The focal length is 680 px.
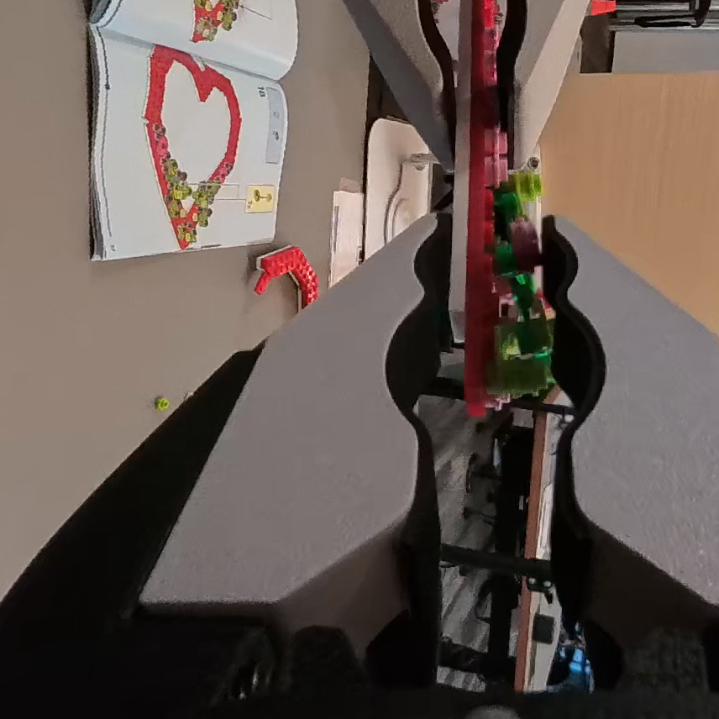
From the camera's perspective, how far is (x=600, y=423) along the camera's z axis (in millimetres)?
81

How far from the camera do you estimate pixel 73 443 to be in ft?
1.380

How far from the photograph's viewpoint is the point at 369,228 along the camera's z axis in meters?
0.688

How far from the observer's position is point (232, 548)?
76 mm

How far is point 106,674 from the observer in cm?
6.8

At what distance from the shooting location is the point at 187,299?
1.568 ft

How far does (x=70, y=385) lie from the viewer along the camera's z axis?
0.411 meters

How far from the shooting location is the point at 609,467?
75 millimetres

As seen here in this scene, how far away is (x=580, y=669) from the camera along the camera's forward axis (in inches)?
189.16
